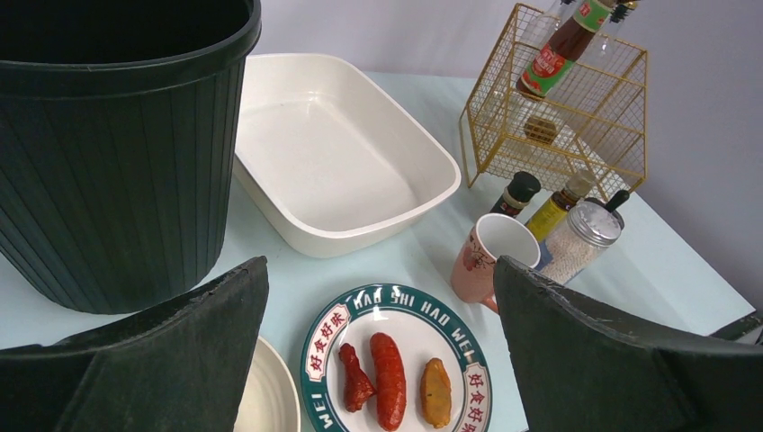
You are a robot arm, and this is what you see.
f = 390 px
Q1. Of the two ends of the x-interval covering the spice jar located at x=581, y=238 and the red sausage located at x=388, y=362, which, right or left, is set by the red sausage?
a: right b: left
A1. b

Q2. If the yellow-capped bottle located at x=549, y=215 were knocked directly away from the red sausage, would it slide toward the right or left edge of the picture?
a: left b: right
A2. b

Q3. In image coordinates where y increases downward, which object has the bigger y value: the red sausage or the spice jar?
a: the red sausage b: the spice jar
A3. a

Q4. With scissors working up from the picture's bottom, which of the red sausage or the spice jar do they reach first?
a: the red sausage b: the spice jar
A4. a

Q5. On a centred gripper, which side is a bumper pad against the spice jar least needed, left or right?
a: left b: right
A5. a

